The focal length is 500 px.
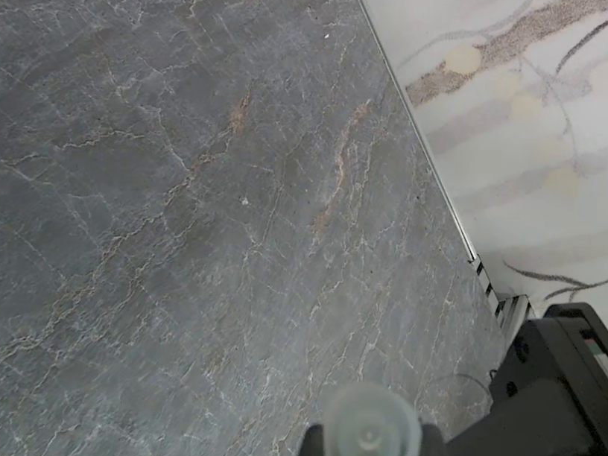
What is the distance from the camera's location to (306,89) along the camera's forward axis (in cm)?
42.4

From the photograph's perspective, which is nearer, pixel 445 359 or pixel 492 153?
pixel 445 359

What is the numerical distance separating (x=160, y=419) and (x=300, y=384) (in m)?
0.10

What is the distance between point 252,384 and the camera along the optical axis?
320 mm

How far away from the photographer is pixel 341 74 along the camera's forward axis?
467 mm

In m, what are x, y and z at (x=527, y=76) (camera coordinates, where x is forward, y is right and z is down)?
(0.549, 0.268, -0.168)

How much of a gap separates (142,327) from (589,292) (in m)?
0.57

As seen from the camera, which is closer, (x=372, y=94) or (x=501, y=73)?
(x=372, y=94)

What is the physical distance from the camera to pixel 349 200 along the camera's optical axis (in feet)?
1.42

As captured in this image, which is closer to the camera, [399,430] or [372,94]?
[399,430]

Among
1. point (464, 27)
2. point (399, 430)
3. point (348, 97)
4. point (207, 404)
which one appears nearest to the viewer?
point (399, 430)

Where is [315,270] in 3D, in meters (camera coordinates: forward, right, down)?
(0.383, 0.011, 0.028)

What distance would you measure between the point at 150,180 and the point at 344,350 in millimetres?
184

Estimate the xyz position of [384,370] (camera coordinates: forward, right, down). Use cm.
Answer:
(41.6, 6.8, 10.6)

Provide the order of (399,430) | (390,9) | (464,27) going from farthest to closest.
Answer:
(390,9) > (464,27) > (399,430)

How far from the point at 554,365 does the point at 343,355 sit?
25.3 centimetres

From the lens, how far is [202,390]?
295 mm

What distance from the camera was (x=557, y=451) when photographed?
0.12 m

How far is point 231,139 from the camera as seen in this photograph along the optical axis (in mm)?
349

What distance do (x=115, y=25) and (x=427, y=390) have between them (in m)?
0.36

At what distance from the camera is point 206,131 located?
1.098ft

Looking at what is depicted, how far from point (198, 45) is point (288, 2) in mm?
124

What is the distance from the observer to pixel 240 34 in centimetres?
37.7
